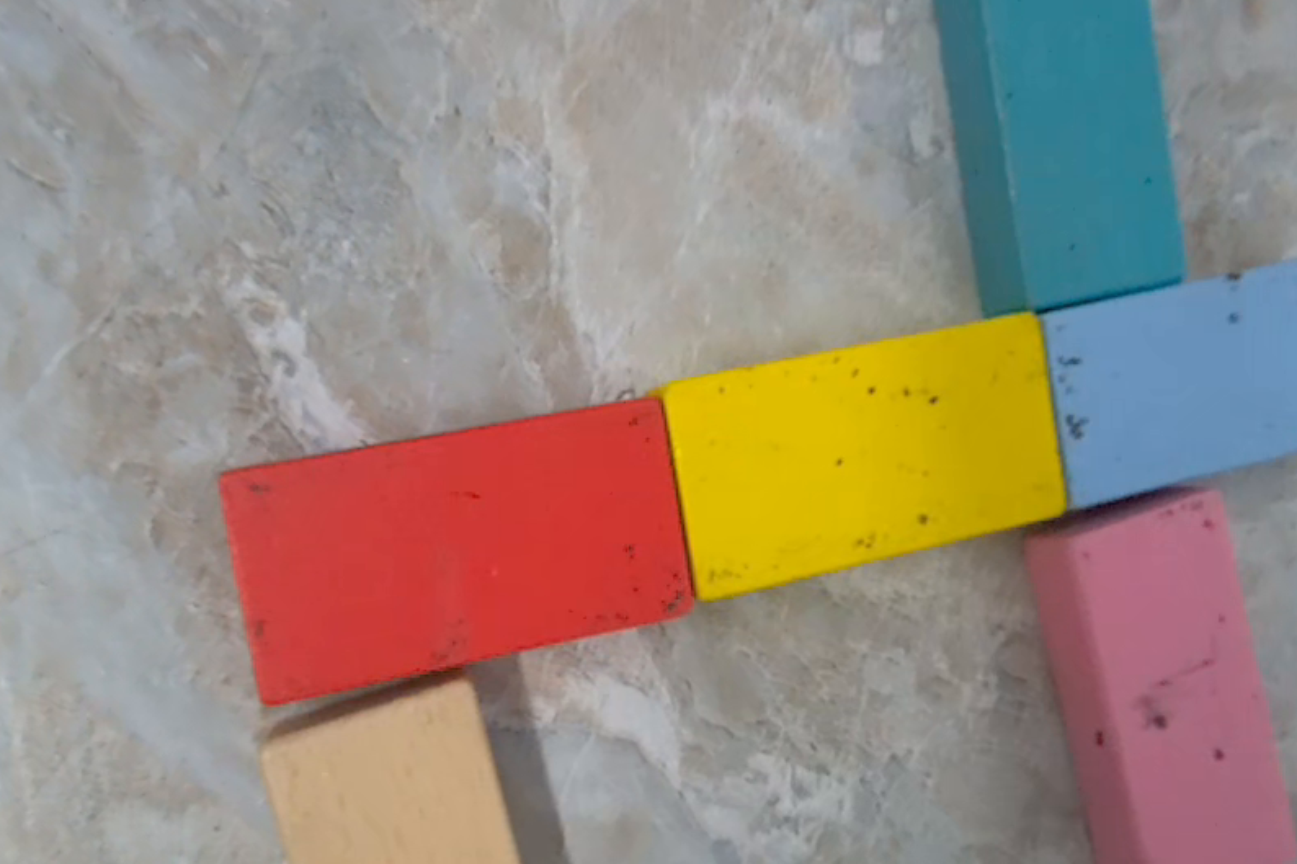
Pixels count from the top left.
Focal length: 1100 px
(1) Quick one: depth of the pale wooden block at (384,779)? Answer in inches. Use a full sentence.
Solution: Relative to the camera, the pale wooden block at (384,779) sits at a depth of 5.9 inches.
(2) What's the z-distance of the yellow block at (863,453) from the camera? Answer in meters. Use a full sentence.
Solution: The camera is separated from the yellow block at (863,453) by 0.163 meters.
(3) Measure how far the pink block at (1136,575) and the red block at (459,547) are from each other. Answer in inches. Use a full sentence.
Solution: The distance separating the pink block at (1136,575) and the red block at (459,547) is roughly 4.1 inches.
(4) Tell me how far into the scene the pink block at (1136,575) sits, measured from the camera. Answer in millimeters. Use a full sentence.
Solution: In camera coordinates, the pink block at (1136,575) has a depth of 174 millimeters.
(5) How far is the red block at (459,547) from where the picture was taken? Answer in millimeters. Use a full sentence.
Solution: The distance from the camera to the red block at (459,547) is 151 millimeters.
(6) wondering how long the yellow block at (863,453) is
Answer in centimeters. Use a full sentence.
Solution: Lengthwise, the yellow block at (863,453) comes in at around 6.0 centimeters.
